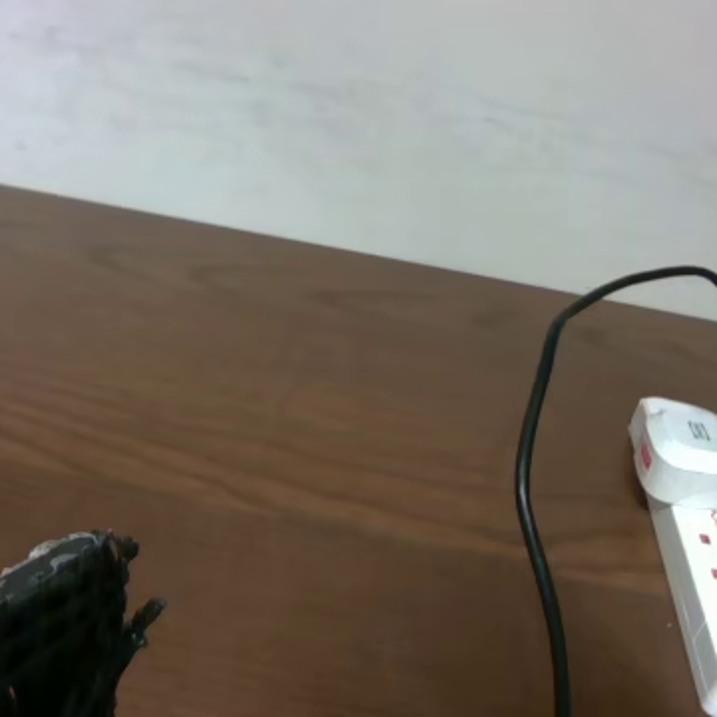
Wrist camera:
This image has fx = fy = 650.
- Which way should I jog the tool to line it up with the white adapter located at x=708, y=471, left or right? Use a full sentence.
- Relative to my fingers, the white adapter located at x=708, y=471 is on my right.
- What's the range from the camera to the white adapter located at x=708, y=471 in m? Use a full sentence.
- From the lens, the white adapter located at x=708, y=471 is about 0.332 metres away.
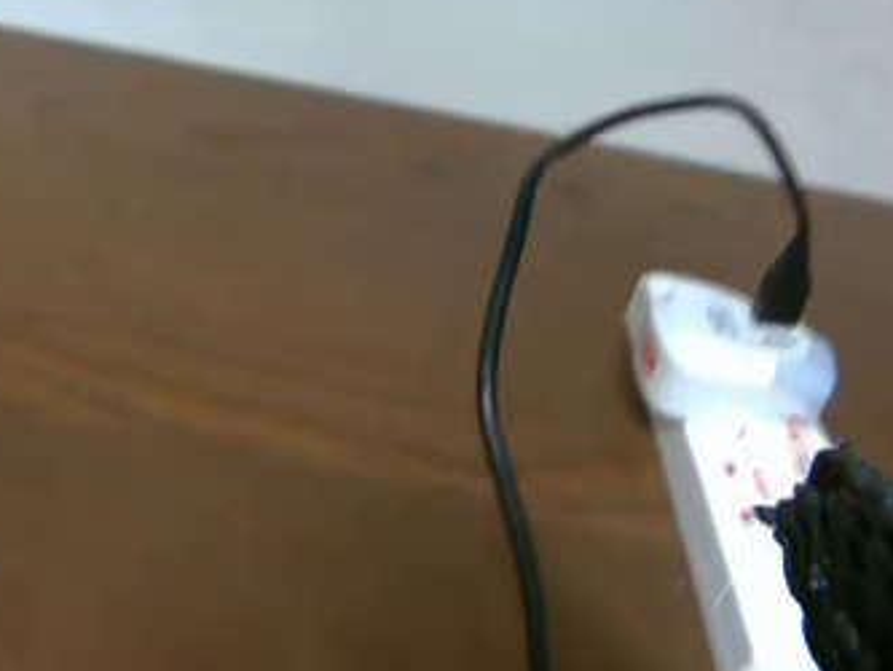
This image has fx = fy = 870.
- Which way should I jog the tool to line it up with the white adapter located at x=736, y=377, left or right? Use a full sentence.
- Relative to my fingers, the white adapter located at x=736, y=377 is on my right.
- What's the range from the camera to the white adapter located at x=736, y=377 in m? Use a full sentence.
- From the lens, the white adapter located at x=736, y=377 is about 0.327 metres away.
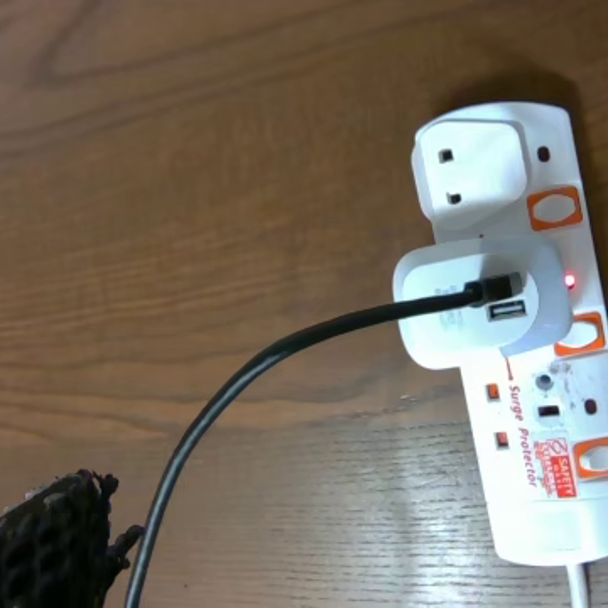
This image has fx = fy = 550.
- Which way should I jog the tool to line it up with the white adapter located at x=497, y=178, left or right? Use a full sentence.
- Relative to my fingers, the white adapter located at x=497, y=178 is on my right.
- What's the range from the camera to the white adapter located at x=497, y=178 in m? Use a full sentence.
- From the lens, the white adapter located at x=497, y=178 is about 0.233 metres away.
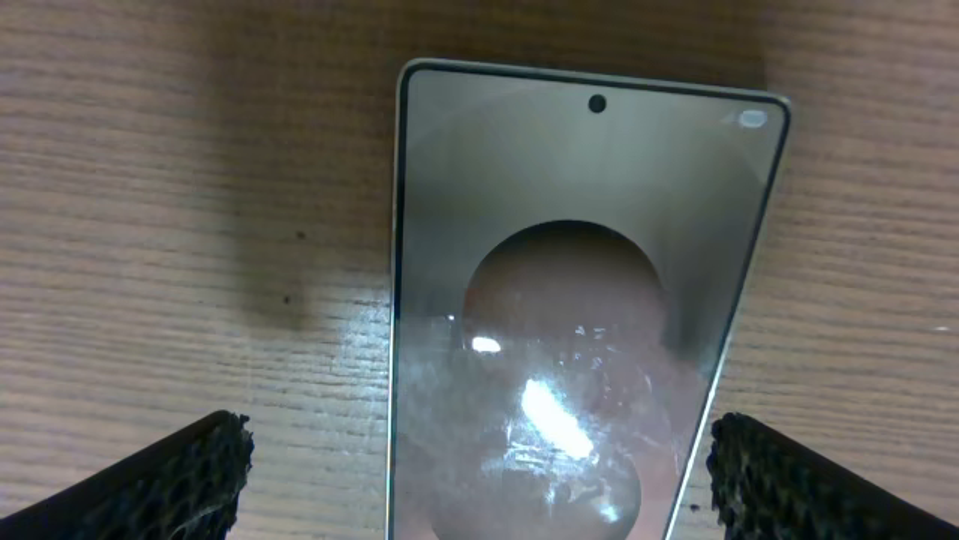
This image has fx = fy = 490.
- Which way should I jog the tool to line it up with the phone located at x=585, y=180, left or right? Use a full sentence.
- Relative to my fingers, the phone is on my right.
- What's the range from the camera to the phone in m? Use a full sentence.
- From the lens, the phone is about 0.100 metres away.
